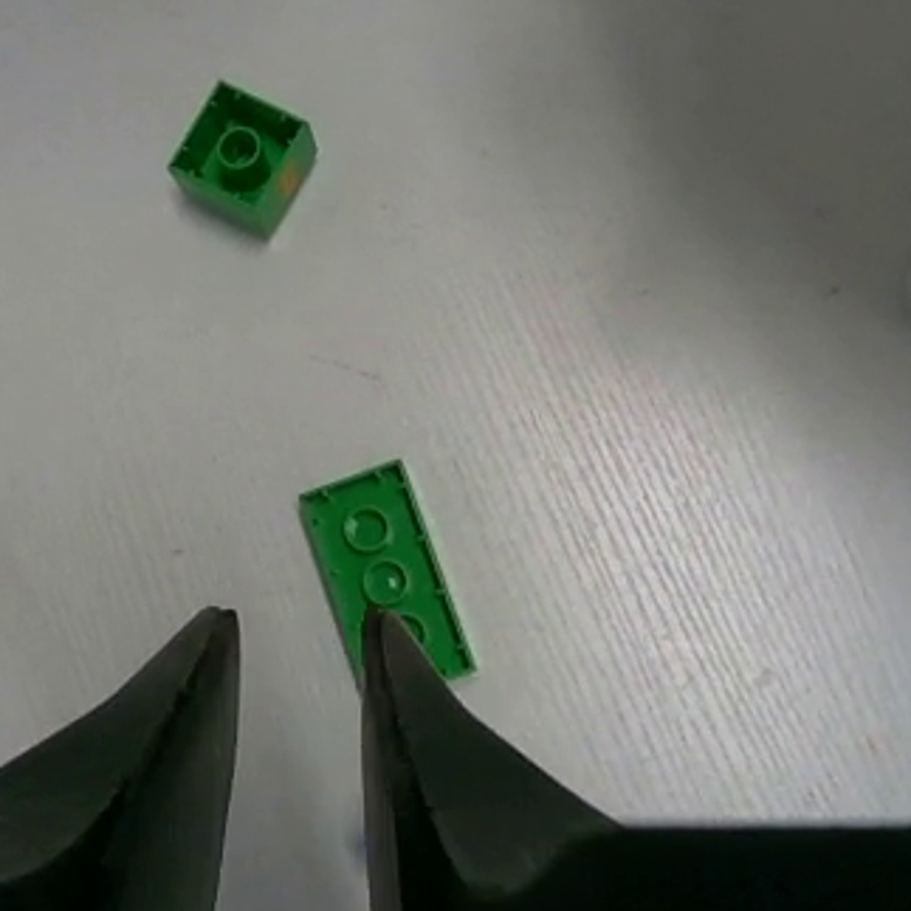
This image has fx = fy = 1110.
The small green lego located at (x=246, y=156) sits 33.6 centimeters from the camera.
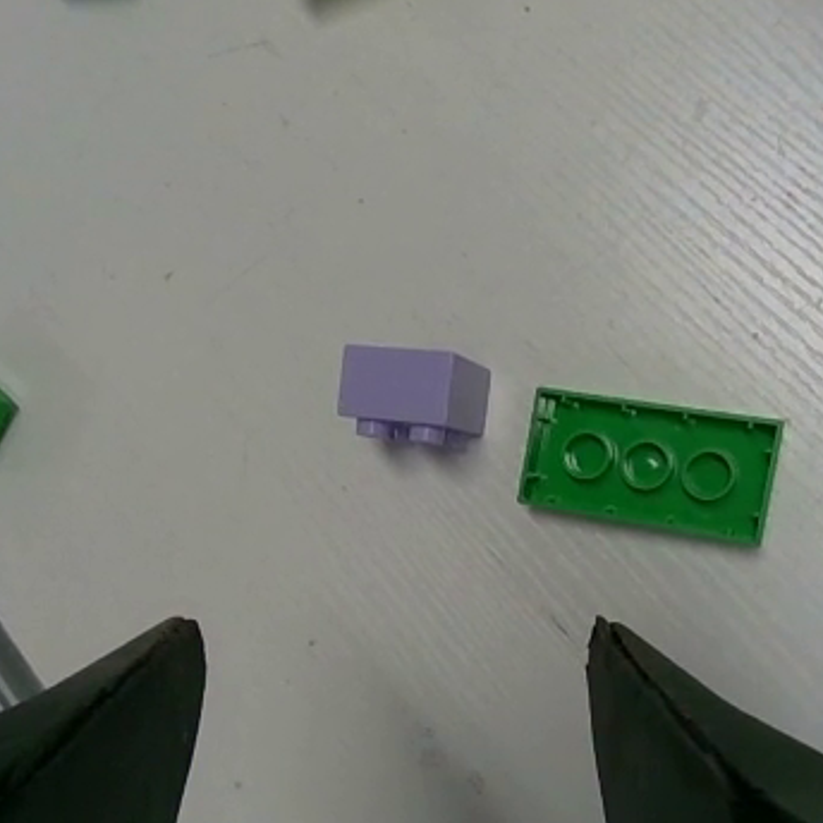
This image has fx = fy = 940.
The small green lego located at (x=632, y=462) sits 24.7 centimeters from the camera.
